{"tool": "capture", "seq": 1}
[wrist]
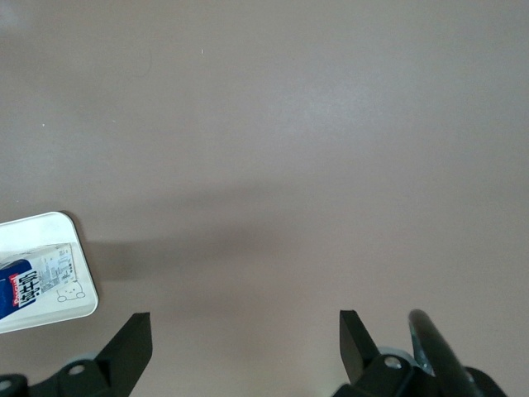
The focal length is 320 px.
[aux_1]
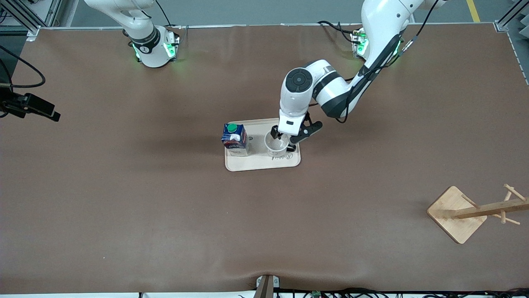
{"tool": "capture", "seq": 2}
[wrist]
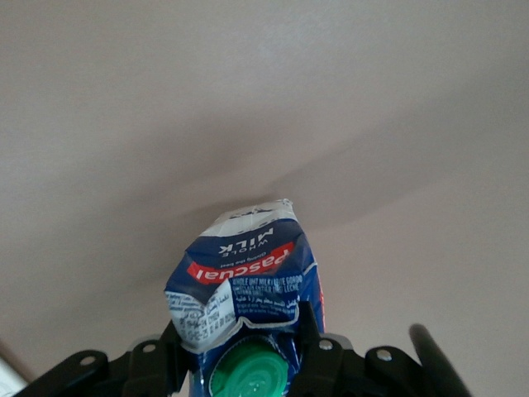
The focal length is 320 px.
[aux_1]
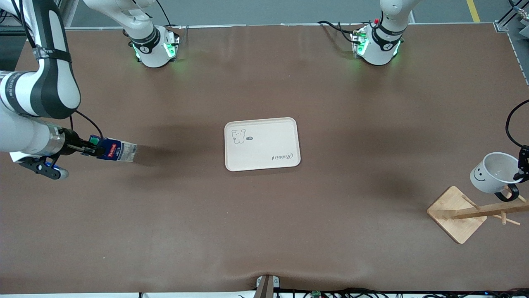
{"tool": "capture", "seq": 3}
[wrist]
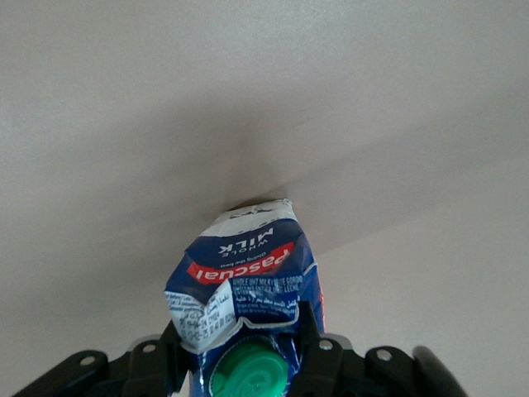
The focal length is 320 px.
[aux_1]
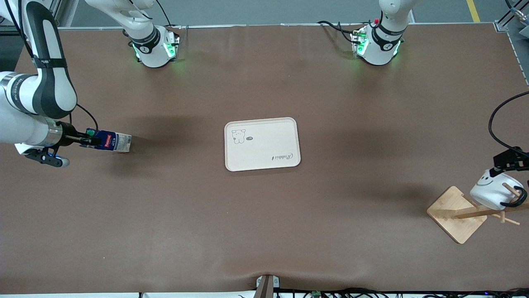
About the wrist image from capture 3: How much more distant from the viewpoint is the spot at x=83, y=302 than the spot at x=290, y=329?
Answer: The distance from the camera to the spot at x=83, y=302 minus the distance to the spot at x=290, y=329 comes out to 22.2 centimetres.
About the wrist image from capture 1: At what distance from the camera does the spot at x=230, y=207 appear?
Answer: In camera coordinates, the spot at x=230, y=207 has a depth of 59.8 centimetres.
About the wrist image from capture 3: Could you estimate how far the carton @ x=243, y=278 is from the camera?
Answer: The carton @ x=243, y=278 has a depth from the camera of 12.5 centimetres.
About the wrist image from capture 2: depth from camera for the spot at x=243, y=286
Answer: From where the picture was taken, the spot at x=243, y=286 is about 12.2 centimetres away.
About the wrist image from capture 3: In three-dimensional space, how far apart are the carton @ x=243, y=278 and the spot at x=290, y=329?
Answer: Measured in 3D, the distance from the carton @ x=243, y=278 to the spot at x=290, y=329 is 2.8 centimetres.
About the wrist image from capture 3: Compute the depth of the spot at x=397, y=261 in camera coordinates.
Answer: From the lens, the spot at x=397, y=261 is about 34.4 centimetres away.
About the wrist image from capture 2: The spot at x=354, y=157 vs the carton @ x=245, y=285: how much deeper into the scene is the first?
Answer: The range offset of the spot at x=354, y=157 beyond the carton @ x=245, y=285 is 24.7 centimetres.
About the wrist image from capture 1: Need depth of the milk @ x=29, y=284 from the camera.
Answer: The photo places the milk @ x=29, y=284 at a depth of 50.5 centimetres.
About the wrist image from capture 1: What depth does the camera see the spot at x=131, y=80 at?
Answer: The camera sees the spot at x=131, y=80 at a depth of 56.8 centimetres.
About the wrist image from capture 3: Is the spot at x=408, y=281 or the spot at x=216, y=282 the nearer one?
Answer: Comparing the spot at x=408, y=281 with the spot at x=216, y=282, the nearer to the camera is the spot at x=216, y=282.
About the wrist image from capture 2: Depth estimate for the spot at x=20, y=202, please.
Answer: The photo places the spot at x=20, y=202 at a depth of 36.0 centimetres.
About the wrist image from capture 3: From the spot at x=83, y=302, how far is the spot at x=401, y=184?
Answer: The actual distance between the spot at x=83, y=302 and the spot at x=401, y=184 is close to 35.9 centimetres.
